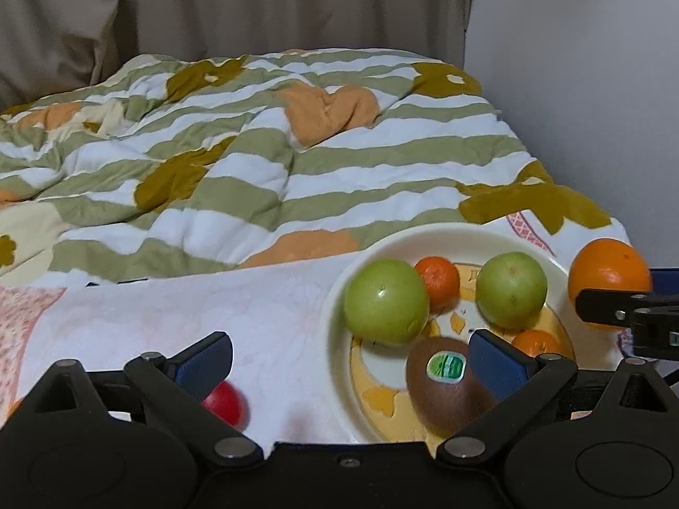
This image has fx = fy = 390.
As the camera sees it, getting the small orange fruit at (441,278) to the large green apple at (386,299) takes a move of 41 mm left, 10 mm down and 31 mm back.
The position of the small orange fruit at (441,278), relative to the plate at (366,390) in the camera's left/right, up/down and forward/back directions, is 52 mm right, 69 mm up and 26 mm forward.
